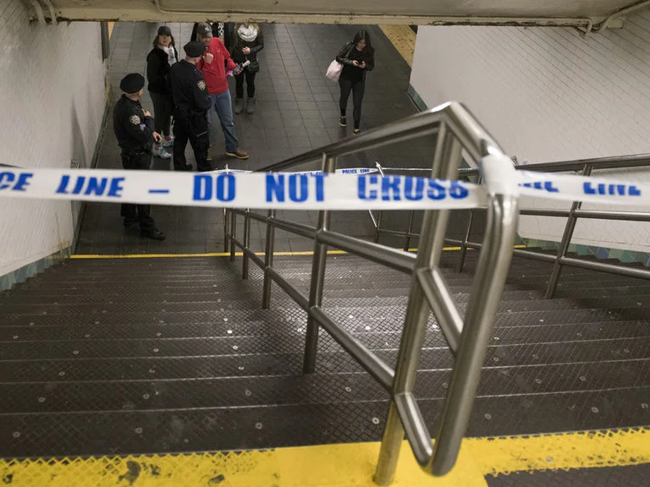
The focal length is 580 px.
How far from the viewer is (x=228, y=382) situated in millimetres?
2147

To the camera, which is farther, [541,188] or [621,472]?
[621,472]

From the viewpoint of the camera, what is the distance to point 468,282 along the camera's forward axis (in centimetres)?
416

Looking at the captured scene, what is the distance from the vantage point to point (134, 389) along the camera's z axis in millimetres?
2098

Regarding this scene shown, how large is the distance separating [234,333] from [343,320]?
535 millimetres

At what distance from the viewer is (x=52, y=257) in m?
4.93

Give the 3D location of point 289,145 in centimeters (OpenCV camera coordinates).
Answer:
(-48, -132, 776)

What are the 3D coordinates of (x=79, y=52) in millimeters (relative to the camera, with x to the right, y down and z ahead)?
(-2700, -2095, 6317)

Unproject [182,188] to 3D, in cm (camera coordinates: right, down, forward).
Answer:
(-33, -13, 133)

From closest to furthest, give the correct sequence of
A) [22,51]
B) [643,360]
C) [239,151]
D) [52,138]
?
1. [643,360]
2. [22,51]
3. [52,138]
4. [239,151]

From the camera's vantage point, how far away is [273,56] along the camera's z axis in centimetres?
1018

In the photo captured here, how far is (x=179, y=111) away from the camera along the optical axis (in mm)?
6193

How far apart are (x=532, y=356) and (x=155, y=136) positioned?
4379mm

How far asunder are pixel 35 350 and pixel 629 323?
9.19 feet

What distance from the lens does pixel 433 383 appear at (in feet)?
6.82

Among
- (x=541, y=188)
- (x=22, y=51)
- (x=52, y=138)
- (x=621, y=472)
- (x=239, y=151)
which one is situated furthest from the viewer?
(x=239, y=151)

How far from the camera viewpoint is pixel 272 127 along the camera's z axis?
26.8 ft

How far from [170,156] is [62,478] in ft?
20.0

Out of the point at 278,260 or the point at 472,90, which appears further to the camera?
the point at 472,90

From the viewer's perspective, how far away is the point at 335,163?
6.86ft

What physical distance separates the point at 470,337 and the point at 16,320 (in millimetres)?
2735

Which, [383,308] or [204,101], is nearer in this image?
[383,308]

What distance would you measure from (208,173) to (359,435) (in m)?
0.98
